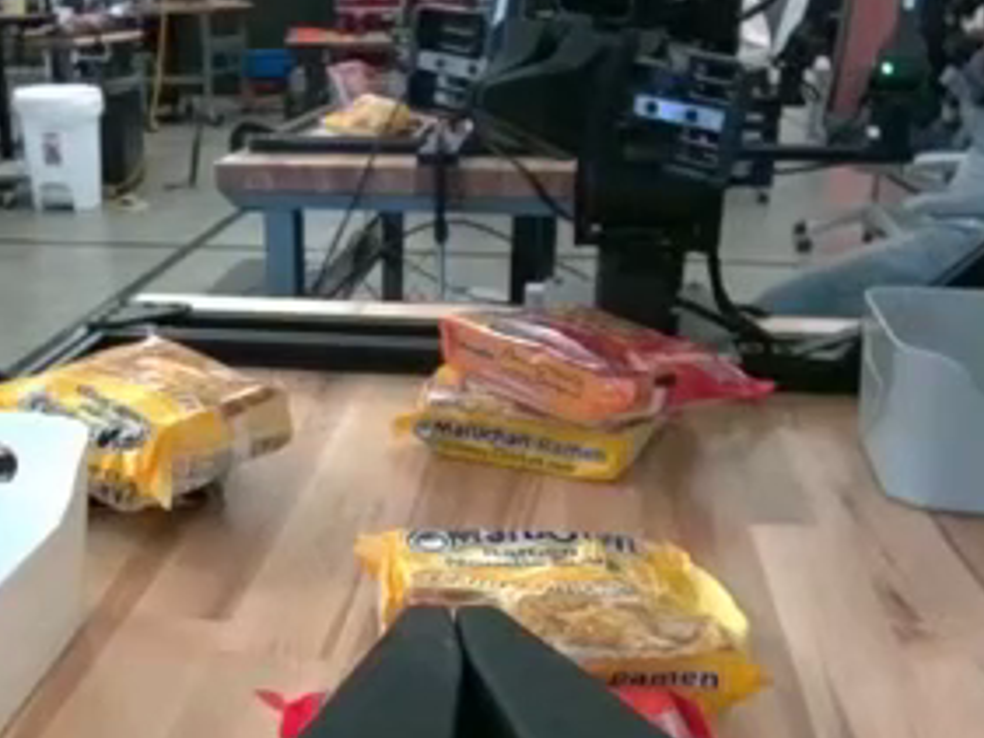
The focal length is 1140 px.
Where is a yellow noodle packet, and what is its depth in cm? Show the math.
Position in the image: (467, 421)
Endpoints: (418, 404), (632, 459)
Apparent size = sqrt((632 - 418)**2 + (459 - 404)**2) = 221 px
True size ~ 11.7 cm
Distance = focal length * true size / apparent size = 1140 * 11.7 / 221 = 60.4 cm
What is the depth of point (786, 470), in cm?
61.5
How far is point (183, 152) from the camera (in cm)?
608.1
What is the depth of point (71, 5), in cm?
554.3
